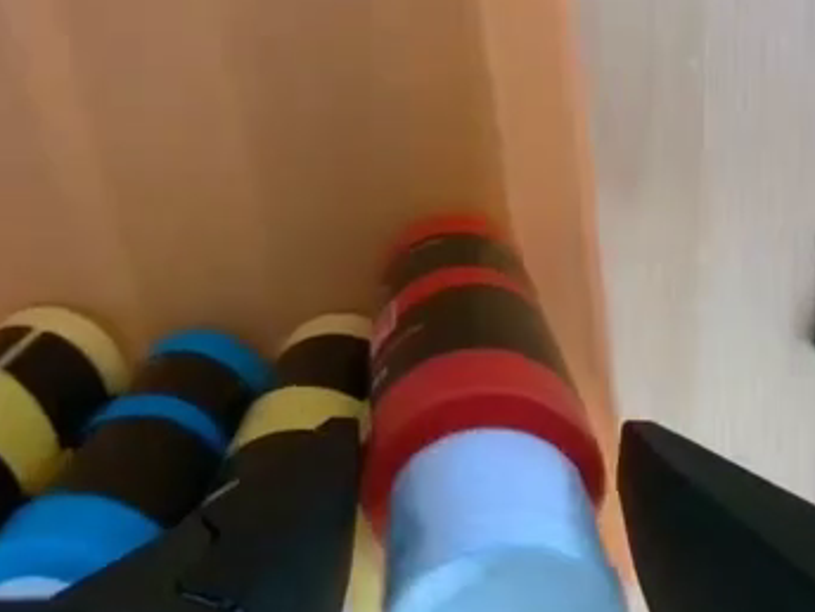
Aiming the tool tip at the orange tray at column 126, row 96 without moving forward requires seventy-one millimetres to the left and forty-four millimetres up.
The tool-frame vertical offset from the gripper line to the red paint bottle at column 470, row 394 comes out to fourteen millimetres up.
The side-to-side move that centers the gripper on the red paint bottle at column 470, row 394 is three millimetres to the left.
